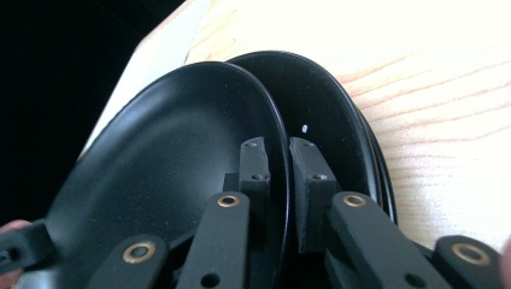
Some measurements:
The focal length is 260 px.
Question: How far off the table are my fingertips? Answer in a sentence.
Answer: The fingertips are 35 mm off the table.

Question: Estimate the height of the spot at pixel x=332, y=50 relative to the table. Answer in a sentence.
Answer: Measured up from the table, the spot at pixel x=332, y=50 is at 0 mm.

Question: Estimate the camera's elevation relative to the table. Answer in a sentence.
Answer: The lens's height over the table is 114 mm.

